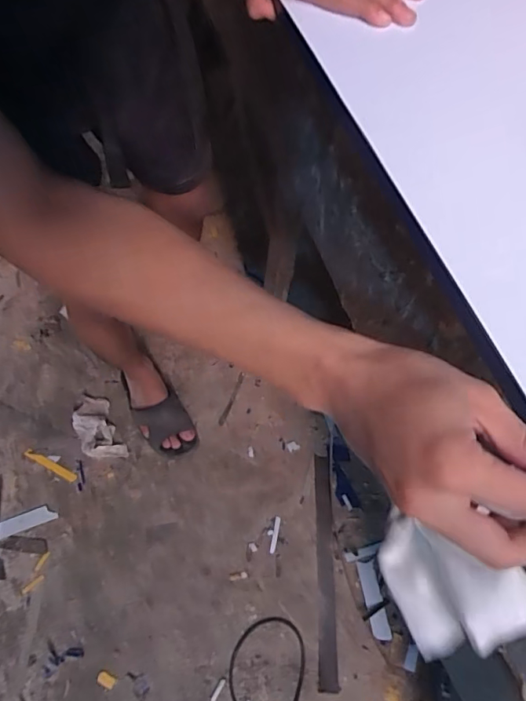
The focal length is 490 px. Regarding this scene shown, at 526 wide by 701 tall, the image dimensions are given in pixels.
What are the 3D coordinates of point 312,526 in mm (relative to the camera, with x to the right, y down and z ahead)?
(109, 387, 1054)

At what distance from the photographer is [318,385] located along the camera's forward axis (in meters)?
0.28

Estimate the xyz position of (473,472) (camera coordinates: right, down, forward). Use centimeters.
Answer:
(9.6, 5.6, 22.3)

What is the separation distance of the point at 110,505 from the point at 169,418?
0.23 metres

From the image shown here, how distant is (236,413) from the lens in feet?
3.80

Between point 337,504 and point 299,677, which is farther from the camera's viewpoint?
point 337,504

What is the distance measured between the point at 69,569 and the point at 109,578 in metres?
0.09

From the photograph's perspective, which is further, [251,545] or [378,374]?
[251,545]

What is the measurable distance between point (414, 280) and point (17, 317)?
107.4 cm

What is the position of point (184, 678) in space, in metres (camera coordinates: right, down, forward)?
(-0.150, 0.631, 0.897)

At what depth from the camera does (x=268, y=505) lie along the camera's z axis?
1.07 meters

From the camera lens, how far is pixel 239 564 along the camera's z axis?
1.01 m

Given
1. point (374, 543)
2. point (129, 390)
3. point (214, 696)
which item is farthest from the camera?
point (129, 390)

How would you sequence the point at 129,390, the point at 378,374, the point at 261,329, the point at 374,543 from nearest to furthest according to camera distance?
the point at 378,374 → the point at 261,329 → the point at 374,543 → the point at 129,390

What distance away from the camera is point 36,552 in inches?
38.98

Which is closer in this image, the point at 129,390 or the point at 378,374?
the point at 378,374

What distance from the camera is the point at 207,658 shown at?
917mm

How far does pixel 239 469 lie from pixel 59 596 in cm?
45.1

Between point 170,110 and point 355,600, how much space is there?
0.95 metres

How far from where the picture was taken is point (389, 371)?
26.0 cm

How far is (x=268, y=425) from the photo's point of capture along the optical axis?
1155mm

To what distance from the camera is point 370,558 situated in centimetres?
102.1

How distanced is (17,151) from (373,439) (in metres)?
0.26
